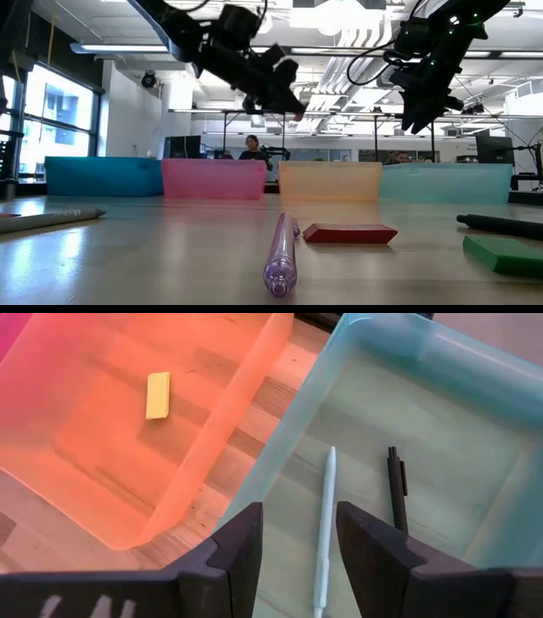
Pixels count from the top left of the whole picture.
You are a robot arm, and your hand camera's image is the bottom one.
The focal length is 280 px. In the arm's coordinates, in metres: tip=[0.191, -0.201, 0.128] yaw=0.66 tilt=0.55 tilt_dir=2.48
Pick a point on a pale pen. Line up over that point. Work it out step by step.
Pale pen: at (325, 524)
Going straight down, the gripper lands at: (312, 513)
Offset right in the picture ≈ 0.011 m
Offset up in the picture ≈ -0.009 m
Picture right, in the arm's axes = (cos(yaw), sin(yaw)) = (cos(0.66), sin(0.66)) = (0.790, 0.613)
Picture up, in the arm's axes = (-sin(yaw), cos(yaw)) = (-0.613, 0.790)
Move = offset right * picture right + offset up * picture up = 0.011 * (0.790, 0.613) + (-0.009) * (-0.613, 0.790) = (0.014, 0.000) m
Target = tip + move = (0.191, -0.201) + (0.014, 0.000) = (0.205, -0.201) m
Distance to move = sqrt(0.014^2 + 0.000^2) = 0.014 m
Lined up already (within 0.02 m)? 0.014 < 0.02, so yes
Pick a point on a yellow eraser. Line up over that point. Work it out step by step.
Yellow eraser: at (159, 395)
Going straight down, the gripper lands at: (312, 513)
Offset right in the picture ≈ -0.147 m
Offset up in the picture ≈ 0.114 m
Picture right, in the arm's axes = (cos(yaw), sin(yaw)) = (cos(0.66), sin(0.66)) = (0.790, 0.613)
Picture up, in the arm's axes = (-sin(yaw), cos(yaw)) = (-0.613, 0.790)
Move = offset right * picture right + offset up * picture up = -0.147 * (0.790, 0.613) + 0.114 * (-0.613, 0.790) = (-0.186, 0.000) m
Target = tip + move = (0.191, -0.201) + (-0.186, 0.000) = (0.005, -0.201) m
Distance to move = sqrt((-0.186)^2 + 0.000^2) = 0.186 m
Lined up already (within 0.02 m)? 0.186 >= 0.02, so no
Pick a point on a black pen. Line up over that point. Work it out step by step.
Black pen: at (395, 486)
Going straight down, the gripper lands at: (312, 513)
Offset right in the picture ≈ 0.070 m
Offset up in the picture ≈ 0.024 m
Picture right, in the arm's axes = (cos(yaw), sin(yaw)) = (cos(0.66), sin(0.66)) = (0.790, 0.613)
Picture up, in the arm's axes = (-sin(yaw), cos(yaw)) = (-0.613, 0.790)
Move = offset right * picture right + offset up * picture up = 0.070 * (0.790, 0.613) + 0.024 * (-0.613, 0.790) = (0.041, 0.062) m
Target = tip + move = (0.191, -0.201) + (0.041, 0.062) = (0.232, -0.139) m
Distance to move = sqrt(0.041^2 + 0.062^2) = 0.074 m
Lined up already (within 0.02 m)? 0.074 >= 0.02, so no
